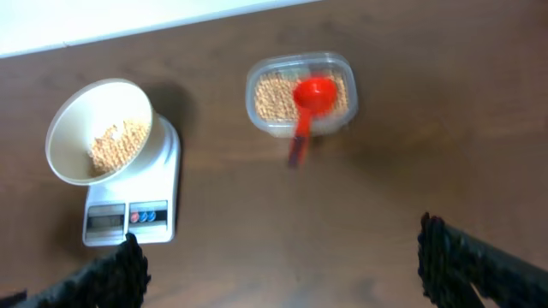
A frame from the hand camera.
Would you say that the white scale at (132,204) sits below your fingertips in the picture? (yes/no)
No.
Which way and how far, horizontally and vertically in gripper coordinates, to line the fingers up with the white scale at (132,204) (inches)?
Go 9 inches to the left and 7 inches down.
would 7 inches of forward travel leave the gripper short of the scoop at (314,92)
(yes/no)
Yes.
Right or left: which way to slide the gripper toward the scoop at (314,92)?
Looks like right.
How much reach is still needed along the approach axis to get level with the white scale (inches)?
Around 11 inches to go.
